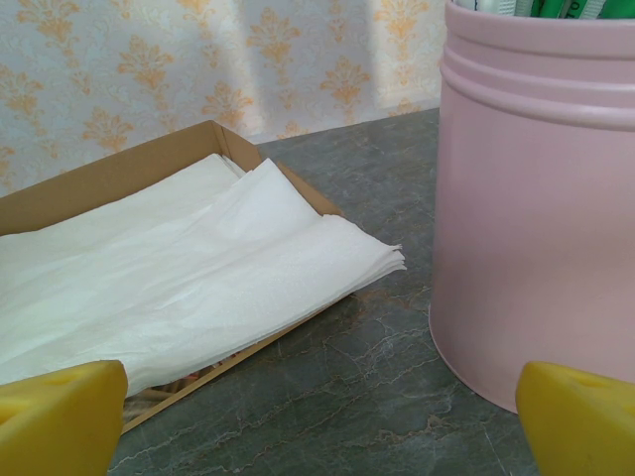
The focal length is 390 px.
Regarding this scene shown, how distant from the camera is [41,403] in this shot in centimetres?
6.9

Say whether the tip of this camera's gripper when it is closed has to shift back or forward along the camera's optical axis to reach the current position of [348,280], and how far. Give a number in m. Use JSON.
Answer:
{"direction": "forward", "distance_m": 0.038}

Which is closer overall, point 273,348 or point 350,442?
point 350,442

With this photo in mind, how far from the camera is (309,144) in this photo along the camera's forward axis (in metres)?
0.423

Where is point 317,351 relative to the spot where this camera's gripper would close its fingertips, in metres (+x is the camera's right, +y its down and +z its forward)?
(-0.003, 0.029, 0.120)

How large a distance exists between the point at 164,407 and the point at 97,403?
5.20 inches

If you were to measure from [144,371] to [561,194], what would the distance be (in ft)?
0.437

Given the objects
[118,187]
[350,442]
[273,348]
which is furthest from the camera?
[118,187]

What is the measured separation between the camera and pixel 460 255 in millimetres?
152

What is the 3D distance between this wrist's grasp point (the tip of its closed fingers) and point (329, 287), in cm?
4.2

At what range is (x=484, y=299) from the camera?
15.0cm

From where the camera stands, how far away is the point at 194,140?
0.356 m

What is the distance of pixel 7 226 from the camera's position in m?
0.298

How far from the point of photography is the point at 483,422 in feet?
0.560

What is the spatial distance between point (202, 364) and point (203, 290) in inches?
1.70

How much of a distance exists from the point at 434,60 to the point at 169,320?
0.439 meters

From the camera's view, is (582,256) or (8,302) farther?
(8,302)

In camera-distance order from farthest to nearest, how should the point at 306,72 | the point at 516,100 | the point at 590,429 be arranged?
the point at 306,72 → the point at 516,100 → the point at 590,429

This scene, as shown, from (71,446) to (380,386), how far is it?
14.4 cm

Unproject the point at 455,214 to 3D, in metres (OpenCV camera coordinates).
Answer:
(0.051, -0.008, 0.147)

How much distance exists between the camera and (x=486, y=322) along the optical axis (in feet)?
0.507

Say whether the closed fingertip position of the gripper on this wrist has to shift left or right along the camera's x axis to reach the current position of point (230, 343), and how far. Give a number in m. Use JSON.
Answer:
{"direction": "left", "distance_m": 0.030}

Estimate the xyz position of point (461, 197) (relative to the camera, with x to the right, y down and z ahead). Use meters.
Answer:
(0.050, -0.013, 0.139)

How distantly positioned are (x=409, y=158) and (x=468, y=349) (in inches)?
9.06

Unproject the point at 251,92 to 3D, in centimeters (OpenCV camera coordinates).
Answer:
(-8.2, -16.5, 45.0)

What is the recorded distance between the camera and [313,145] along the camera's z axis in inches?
16.51

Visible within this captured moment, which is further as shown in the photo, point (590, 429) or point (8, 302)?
point (8, 302)
